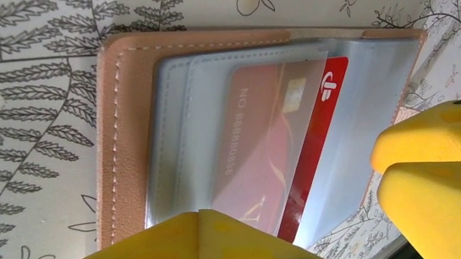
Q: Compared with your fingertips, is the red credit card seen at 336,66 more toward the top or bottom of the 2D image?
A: The red credit card seen at 336,66 is nearer the top of the 2D image than the fingertips.
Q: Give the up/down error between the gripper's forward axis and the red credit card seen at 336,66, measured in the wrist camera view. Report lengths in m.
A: Target offset 0.036 m up.
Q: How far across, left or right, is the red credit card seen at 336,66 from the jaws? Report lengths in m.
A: That's 0.047 m to the right.
